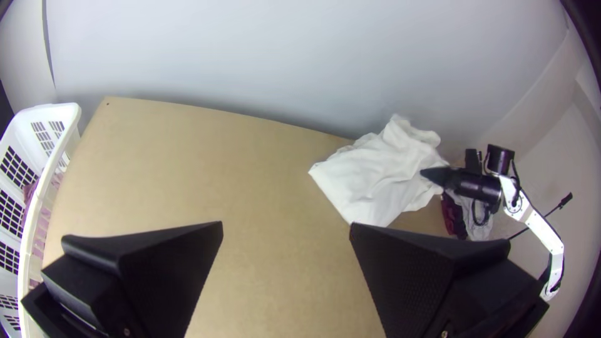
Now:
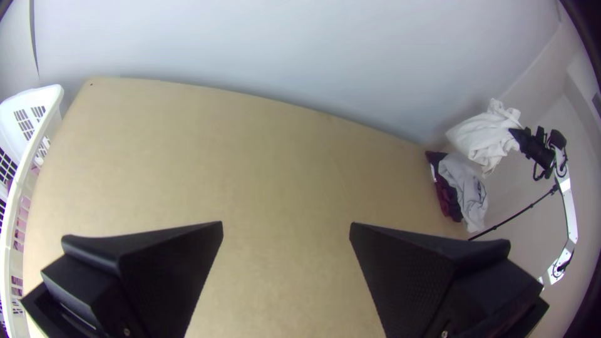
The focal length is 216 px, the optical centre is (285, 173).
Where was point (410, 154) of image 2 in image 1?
hidden
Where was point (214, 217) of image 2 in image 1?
hidden
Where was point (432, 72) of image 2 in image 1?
[440, 91]
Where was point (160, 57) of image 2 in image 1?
[174, 78]
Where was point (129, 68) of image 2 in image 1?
[144, 87]
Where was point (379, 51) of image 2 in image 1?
[386, 71]
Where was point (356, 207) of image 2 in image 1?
hidden
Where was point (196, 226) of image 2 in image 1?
on the gripper
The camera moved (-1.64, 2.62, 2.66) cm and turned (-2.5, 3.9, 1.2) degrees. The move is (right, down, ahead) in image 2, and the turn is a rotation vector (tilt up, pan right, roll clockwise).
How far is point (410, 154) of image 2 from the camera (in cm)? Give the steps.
Same point in image 1: hidden, so can't triangulate
Depth ≈ 66.0 cm
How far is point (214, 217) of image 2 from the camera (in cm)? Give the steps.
Same point in image 1: hidden, so can't triangulate
Depth ≈ 29.8 cm
